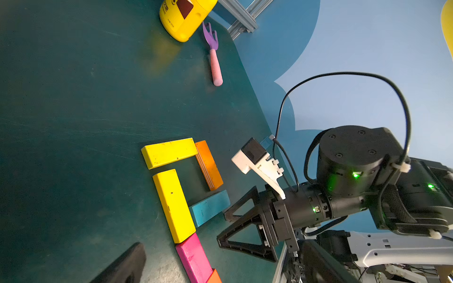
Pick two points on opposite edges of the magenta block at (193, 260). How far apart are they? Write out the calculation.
Actual size ≈ 3.1 cm
Opposite edges: (183, 265), (205, 255)
Size in the image = sqrt((205 - 183)^2 + (265 - 255)^2) = 24 px
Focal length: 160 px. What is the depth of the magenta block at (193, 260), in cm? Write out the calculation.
Distance = focal length * actual size / size in the image = 160 * 3.1 / 24 = 20.7 cm
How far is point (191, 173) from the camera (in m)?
0.26
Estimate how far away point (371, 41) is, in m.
0.47
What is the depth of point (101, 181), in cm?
16.8
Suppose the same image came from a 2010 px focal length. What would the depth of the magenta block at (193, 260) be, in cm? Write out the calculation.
Distance = focal length * actual size / size in the image = 2010 * 3.1 / 24 = 259.6 cm
